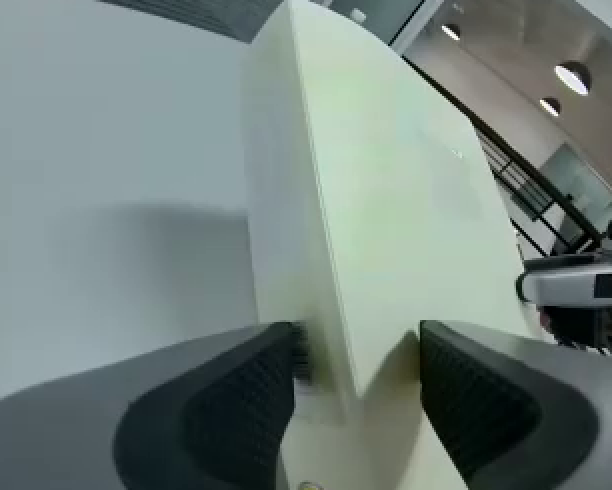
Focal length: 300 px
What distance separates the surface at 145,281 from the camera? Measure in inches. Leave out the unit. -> 8
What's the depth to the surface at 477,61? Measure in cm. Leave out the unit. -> 410
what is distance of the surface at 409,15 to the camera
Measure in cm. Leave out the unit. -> 168
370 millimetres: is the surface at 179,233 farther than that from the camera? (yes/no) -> No.
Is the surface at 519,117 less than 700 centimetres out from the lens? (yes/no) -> Yes.
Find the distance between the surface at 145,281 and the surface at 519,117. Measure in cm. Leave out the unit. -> 584
